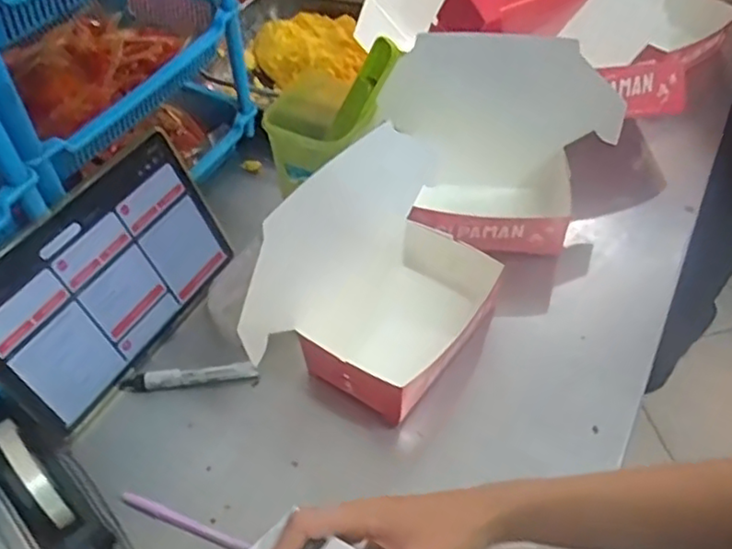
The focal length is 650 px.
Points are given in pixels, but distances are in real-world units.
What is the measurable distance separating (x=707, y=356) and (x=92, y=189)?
1448 millimetres

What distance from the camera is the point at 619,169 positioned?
2.391 ft

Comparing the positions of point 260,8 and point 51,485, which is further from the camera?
point 260,8

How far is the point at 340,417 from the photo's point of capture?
604 millimetres

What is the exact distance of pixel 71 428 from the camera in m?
0.581

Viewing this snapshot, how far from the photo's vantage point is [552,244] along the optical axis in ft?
2.238

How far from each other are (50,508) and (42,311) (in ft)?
0.542

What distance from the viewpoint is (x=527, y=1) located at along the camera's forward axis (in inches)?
26.41

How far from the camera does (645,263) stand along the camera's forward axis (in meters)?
0.714

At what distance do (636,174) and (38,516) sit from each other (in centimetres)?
69.2

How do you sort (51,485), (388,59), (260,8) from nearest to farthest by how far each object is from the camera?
(51,485) < (388,59) < (260,8)

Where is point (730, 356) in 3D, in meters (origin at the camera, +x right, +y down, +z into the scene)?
(0.871, 0.195, 1.560)

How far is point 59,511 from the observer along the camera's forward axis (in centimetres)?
47.8

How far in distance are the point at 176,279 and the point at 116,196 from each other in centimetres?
10.4

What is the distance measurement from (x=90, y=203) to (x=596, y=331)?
0.491m

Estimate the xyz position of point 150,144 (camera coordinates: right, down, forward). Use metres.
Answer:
(-0.203, -0.123, 0.617)

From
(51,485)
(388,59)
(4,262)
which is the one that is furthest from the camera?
(388,59)

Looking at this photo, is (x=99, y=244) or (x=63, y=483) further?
(x=99, y=244)

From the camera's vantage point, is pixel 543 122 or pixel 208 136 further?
pixel 208 136

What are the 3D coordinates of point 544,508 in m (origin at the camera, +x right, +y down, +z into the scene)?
(0.112, 0.147, 0.410)

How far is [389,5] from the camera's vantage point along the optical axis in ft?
2.577

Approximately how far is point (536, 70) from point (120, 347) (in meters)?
0.487

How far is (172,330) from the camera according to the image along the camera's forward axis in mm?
660
